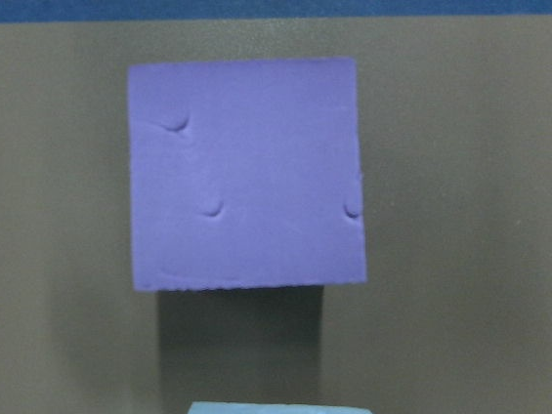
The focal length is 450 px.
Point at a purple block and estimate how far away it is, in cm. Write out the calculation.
Location: (247, 174)
Opposite edges: (131, 178), (359, 170)
Apparent size = sqrt((359 - 131)^2 + (178 - 170)^2) = 228 px
Real size: about 6.0 cm
Distance = focal length * real size / apparent size = 450 * 6.0 / 228 = 11.8 cm
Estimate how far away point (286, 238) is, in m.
0.117
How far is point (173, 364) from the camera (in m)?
0.178
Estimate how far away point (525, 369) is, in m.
0.177
